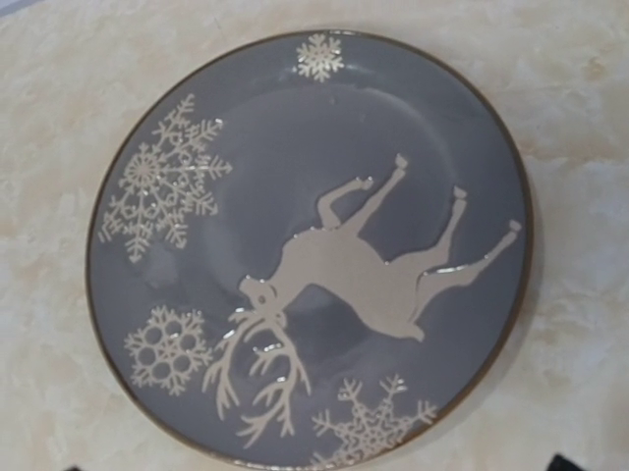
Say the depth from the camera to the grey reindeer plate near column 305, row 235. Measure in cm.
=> Around 23.5 centimeters.
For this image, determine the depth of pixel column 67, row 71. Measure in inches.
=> 13.0 inches or so.
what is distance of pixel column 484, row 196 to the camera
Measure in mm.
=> About 209 millimeters.
